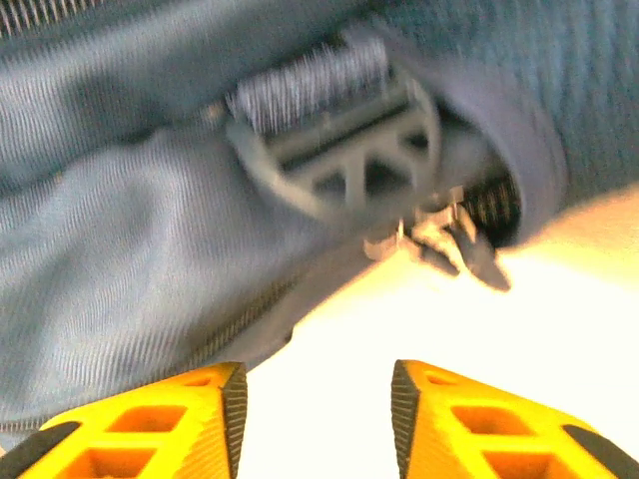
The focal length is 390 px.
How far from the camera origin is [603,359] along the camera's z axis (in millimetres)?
147

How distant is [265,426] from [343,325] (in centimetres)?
9.2

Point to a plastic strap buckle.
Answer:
(339, 141)

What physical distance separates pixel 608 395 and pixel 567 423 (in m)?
0.109

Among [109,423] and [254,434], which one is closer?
[109,423]

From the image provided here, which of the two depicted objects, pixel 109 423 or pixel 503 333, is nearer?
pixel 109 423

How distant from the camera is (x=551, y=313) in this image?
0.160 m

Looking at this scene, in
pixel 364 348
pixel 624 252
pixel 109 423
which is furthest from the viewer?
pixel 364 348

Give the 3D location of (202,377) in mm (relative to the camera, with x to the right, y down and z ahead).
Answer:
(-25, 29, 81)

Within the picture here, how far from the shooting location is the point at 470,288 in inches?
7.16

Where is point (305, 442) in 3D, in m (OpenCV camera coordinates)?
(-0.010, 0.122, 0.231)

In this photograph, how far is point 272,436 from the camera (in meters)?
0.248

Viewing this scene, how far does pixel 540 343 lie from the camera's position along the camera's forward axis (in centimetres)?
16.1

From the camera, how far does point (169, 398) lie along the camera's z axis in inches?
2.83

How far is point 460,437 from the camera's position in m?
0.060

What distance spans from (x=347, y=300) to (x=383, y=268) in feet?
0.099

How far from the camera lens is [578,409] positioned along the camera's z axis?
0.149 meters

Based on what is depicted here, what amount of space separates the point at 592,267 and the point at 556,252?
0.045 feet
